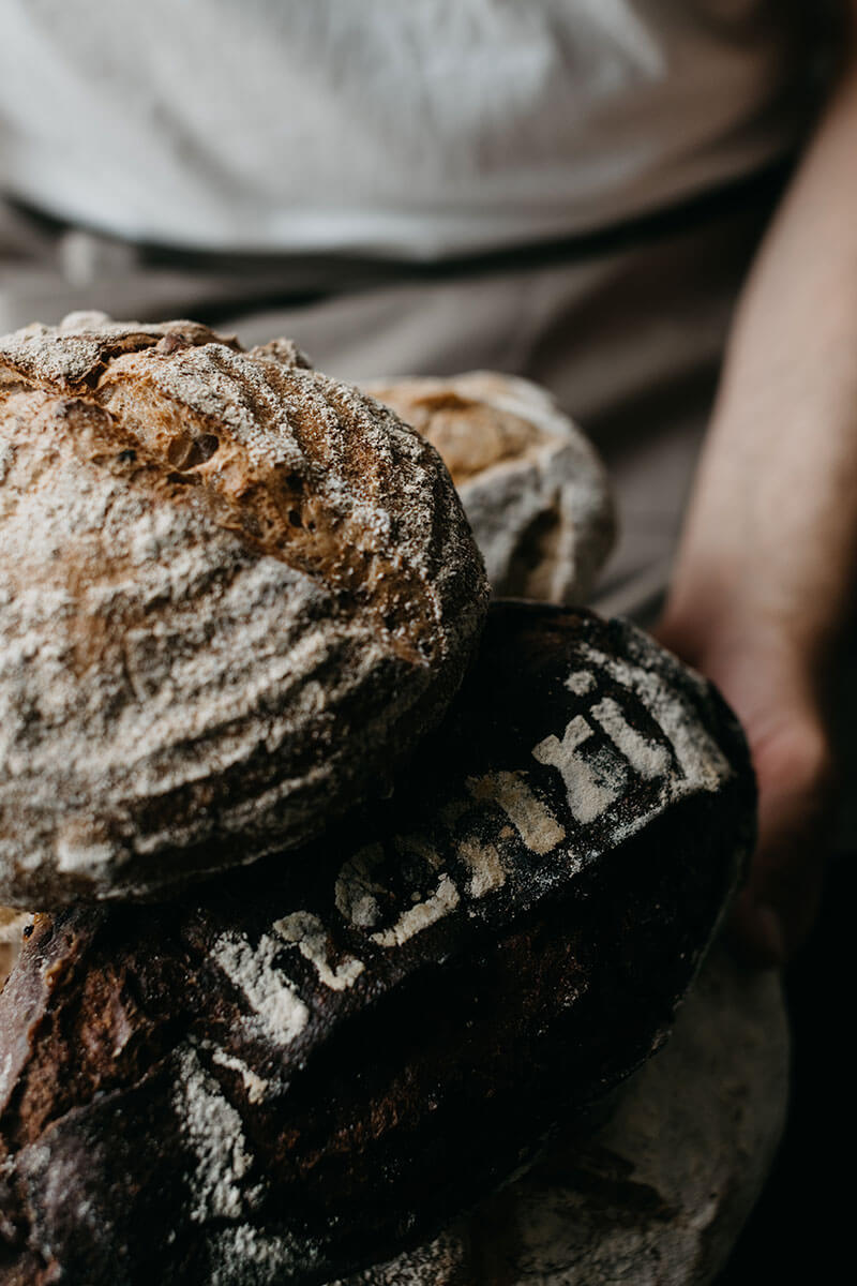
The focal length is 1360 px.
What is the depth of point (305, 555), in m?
0.398
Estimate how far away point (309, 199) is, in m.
0.799
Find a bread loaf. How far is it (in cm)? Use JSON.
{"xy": [515, 478], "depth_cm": 58.4}
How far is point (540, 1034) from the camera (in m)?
0.433
